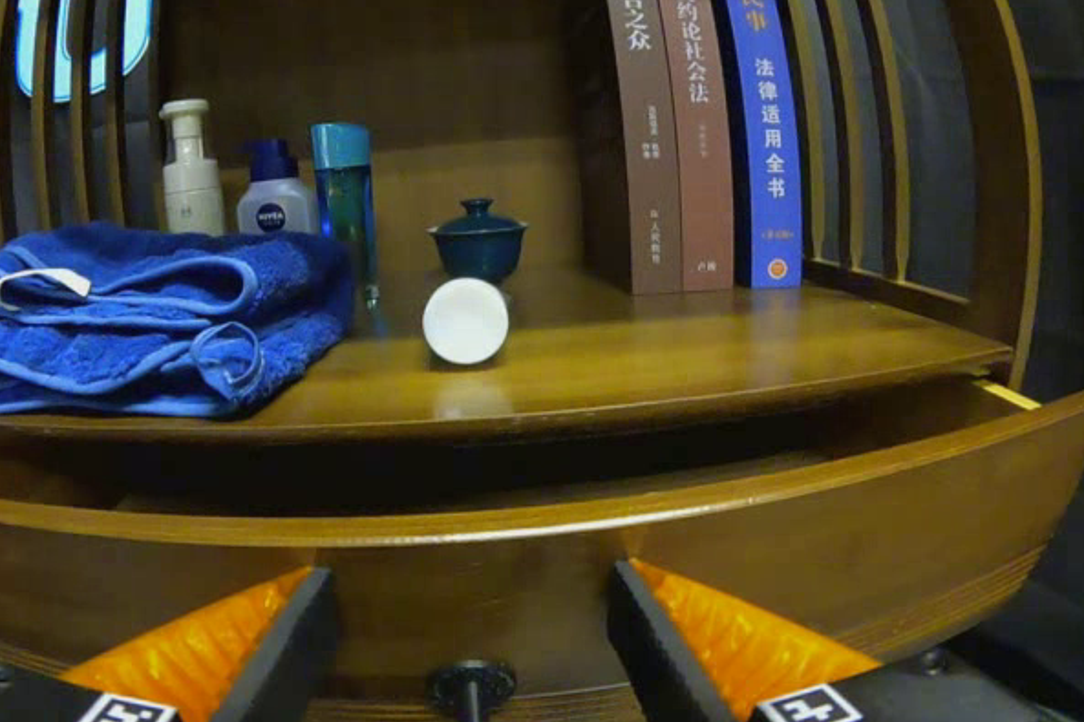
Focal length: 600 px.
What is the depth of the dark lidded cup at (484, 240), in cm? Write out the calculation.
True span ≈ 6.5 cm
Edges: (430, 232), (522, 247)
Span in pixels = √((522 - 430)² + (247 - 232)²) = 93 px
Distance = focal length · true span / span in pixels = 600 · 6.5 / 93 = 41.9 cm
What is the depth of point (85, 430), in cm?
19.4
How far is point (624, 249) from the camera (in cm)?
37.9
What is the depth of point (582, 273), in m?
0.463
